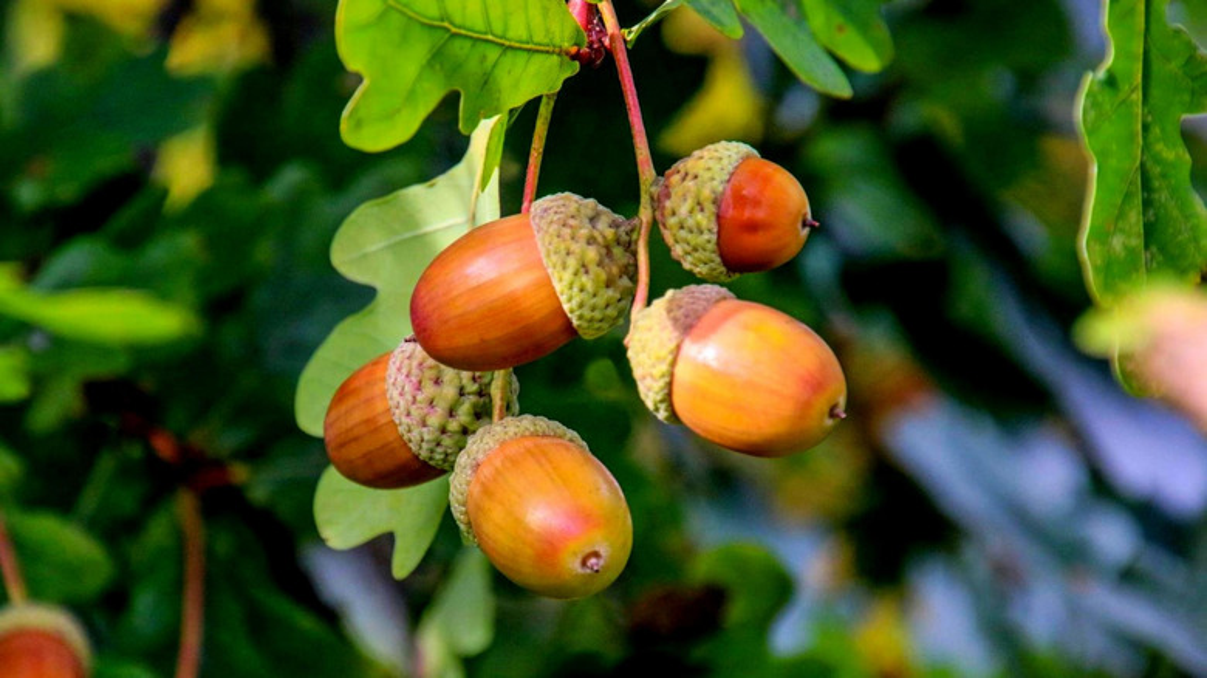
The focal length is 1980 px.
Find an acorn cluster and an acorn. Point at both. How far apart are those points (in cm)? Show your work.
Acorn cluster: at (560, 305), depth ≈ 23.3 cm
Acorn: at (526, 285), depth ≈ 23.0 cm
Difference in the image plane ≈ 0.5 cm
Depth difference = 23.3 − 23.0 = 0.3 cm
Straight-line distance = √(difference in the image plane² + depth difference²) = √(0.5² + 0.3²) = 0.6 cm
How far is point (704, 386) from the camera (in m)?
0.23
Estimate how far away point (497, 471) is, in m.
0.23
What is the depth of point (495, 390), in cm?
24.7
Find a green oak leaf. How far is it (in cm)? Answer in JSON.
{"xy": [393, 268], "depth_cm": 26.9}
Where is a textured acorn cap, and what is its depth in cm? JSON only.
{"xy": [587, 259], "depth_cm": 23.2}
